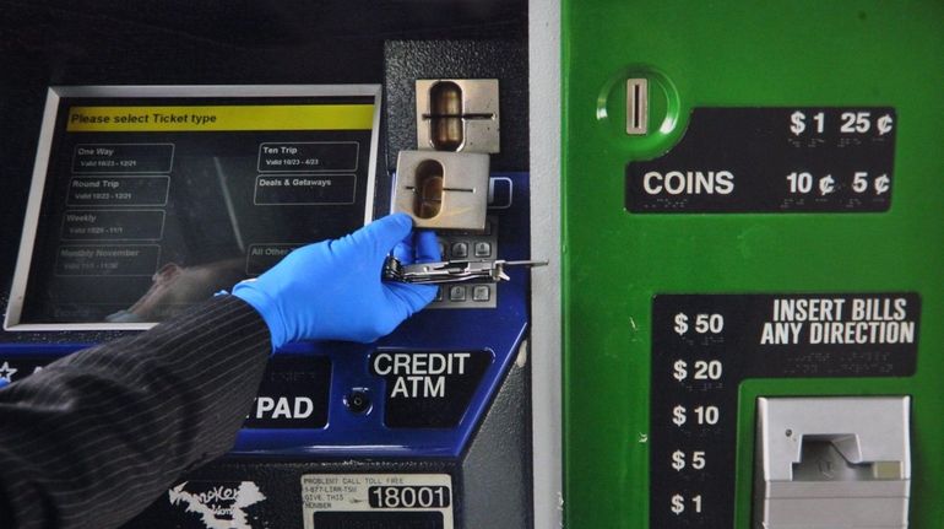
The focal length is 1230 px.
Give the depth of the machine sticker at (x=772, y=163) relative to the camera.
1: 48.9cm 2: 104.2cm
2
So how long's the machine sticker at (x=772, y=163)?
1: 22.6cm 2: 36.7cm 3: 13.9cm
1
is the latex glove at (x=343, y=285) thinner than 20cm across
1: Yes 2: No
1
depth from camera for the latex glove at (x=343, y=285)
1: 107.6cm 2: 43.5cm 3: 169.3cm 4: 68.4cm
1
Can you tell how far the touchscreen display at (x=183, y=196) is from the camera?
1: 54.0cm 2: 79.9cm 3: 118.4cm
3
